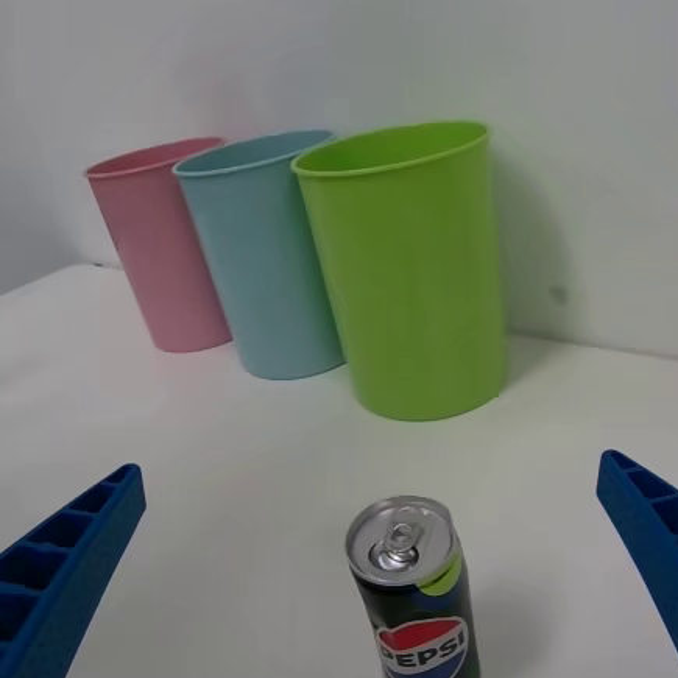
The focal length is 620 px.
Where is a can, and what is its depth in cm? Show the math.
Position in the image: (412, 572)
Edges: (371, 624), (469, 596)
Size in the image = sqrt((469 - 371)^2 + (624 - 596)^2) = 102 px
Actual size: about 4.6 cm
Depth = focal length * actual size / size in the image = 620 * 4.6 / 102 = 28.0 cm
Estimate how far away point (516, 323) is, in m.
0.623
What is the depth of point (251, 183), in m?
0.539
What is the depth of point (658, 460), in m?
0.430
